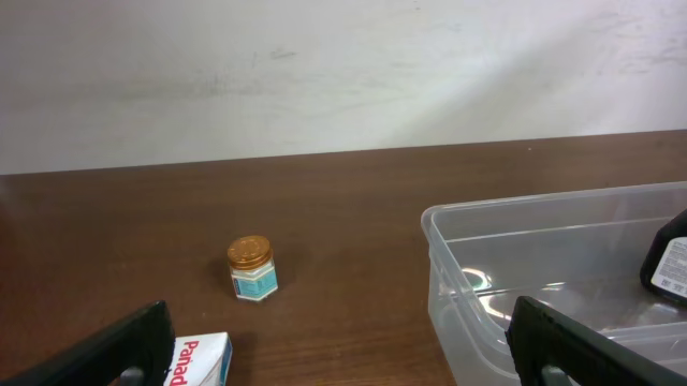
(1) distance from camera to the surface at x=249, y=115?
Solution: About 585 millimeters.
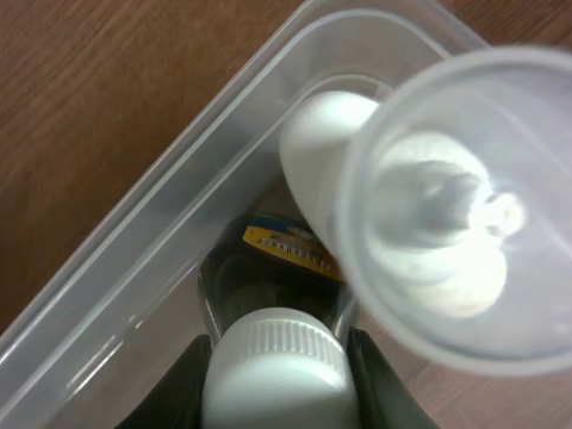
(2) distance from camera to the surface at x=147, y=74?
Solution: About 192 millimeters.
